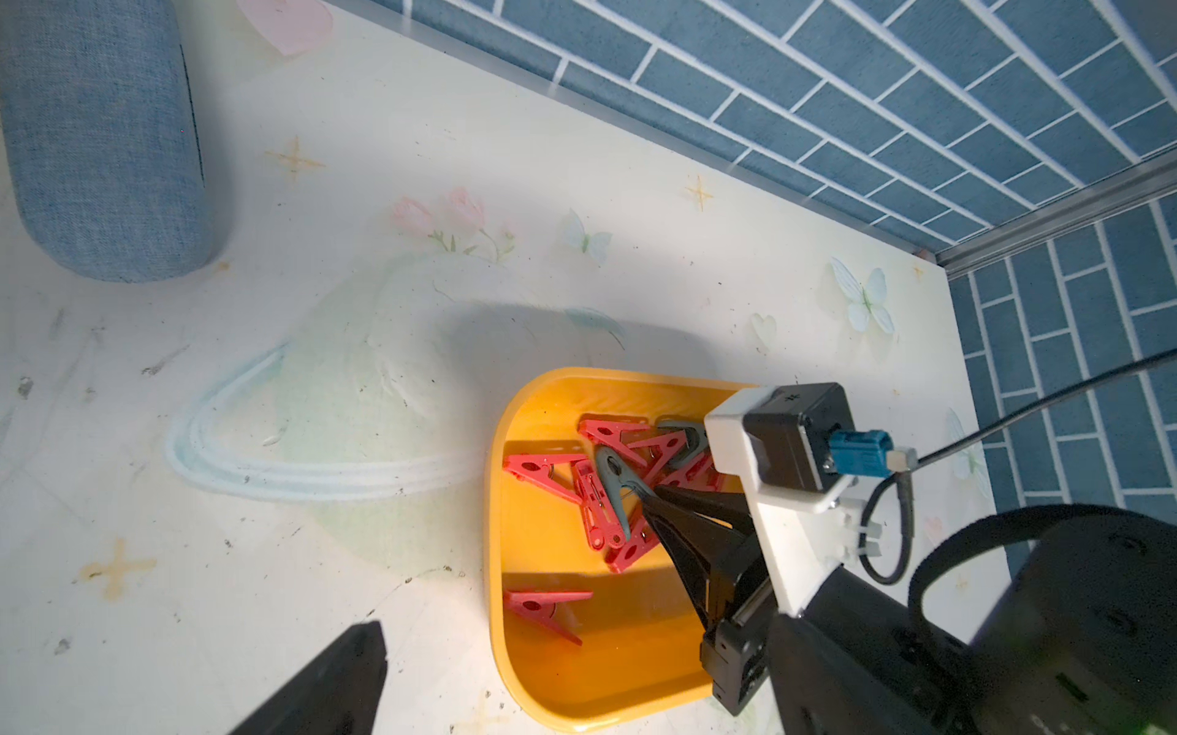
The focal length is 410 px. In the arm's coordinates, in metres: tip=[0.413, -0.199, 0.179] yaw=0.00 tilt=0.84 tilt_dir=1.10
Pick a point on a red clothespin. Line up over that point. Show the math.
Red clothespin: pixel (533, 606)
Spot straight below the gripper: (447, 552)
Offset right in the picture ≈ 0.052 m
Offset up in the picture ≈ -0.031 m
Picture right, in the arm's axes = (cos(yaw), sin(yaw)) = (cos(0.00), sin(0.00)) = (1.000, 0.000)
Picture up, in the arm's axes = (-sin(yaw), cos(yaw)) = (0.000, 1.000)
Move = offset right · picture right + offset up · picture up = 0.052 · (1.000, 0.000) + (-0.031) · (0.000, 1.000) = (0.052, -0.031) m
Goal = tip + move = (0.413, -0.199) + (0.052, -0.031) = (0.465, -0.230) m
Length of the move = √(0.052² + (-0.031)²) = 0.061 m
Lined up before moving (within 0.02 m)? 0.061 ≥ 0.02, so no
